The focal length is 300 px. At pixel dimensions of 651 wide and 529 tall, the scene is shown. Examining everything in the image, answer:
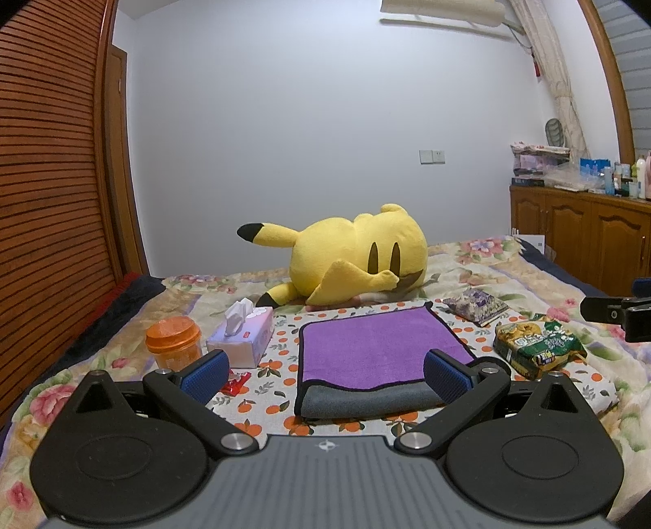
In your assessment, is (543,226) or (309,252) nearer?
(309,252)

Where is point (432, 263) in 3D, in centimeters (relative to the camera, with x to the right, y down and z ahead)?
(37.0, -6.8, 103.4)

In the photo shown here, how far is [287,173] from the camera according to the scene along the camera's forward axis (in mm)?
1750

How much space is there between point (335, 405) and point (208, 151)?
180.4cm

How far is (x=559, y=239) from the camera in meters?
1.355

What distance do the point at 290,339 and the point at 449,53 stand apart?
2.094 metres

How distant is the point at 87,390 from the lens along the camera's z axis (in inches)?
2.68

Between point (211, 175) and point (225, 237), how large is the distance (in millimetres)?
408

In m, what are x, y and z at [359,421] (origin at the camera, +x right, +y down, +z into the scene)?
(0.041, 0.182, 0.364)

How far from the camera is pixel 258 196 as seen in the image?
5.858 ft

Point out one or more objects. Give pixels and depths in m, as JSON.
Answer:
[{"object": "orange-print cloth", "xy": [281, 366], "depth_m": 0.514}, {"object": "purple towel", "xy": [378, 346], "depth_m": 0.539}]

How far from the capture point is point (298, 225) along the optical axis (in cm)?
185.2

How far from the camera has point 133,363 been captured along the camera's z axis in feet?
1.742

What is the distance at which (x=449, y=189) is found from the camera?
180.2 centimetres

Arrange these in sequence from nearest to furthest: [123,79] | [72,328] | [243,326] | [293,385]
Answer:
[293,385] → [243,326] → [72,328] → [123,79]

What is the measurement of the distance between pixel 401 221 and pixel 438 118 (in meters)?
1.329

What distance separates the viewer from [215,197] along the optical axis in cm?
177.1

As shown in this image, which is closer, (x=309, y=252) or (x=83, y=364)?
(x=83, y=364)
